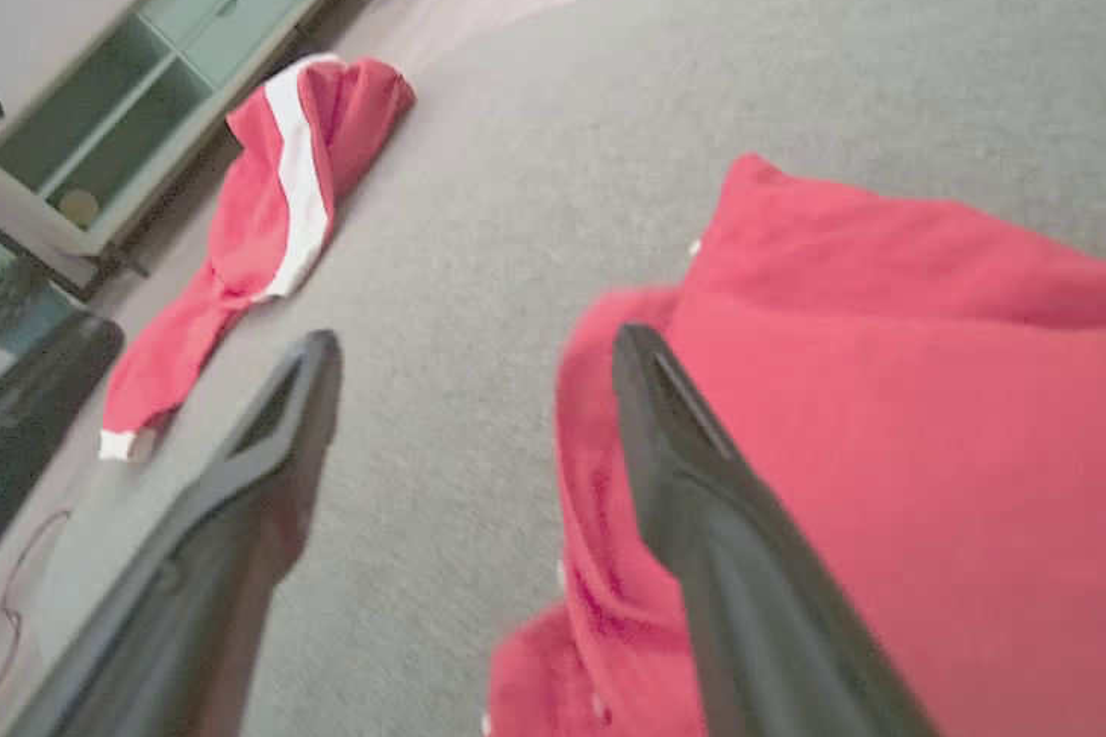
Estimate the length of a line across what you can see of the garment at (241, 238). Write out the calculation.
True span ≈ 27.5 cm
Endpoints: (107, 457), (348, 66)
Span in pixels = √((348 − 107)² + (457 − 66)²) = 459 px
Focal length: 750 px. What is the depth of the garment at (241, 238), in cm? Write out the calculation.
Depth = focal length × true span ÷ span in pixels = 750 × 27.5 ÷ 459 = 44.9 cm
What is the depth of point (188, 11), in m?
2.051
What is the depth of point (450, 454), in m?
0.244
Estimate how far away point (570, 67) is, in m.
0.376
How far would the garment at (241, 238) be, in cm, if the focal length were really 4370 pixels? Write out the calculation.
Depth = focal length × true span ÷ span in pixels = 4370 × 27.5 ÷ 459 = 261.8 cm
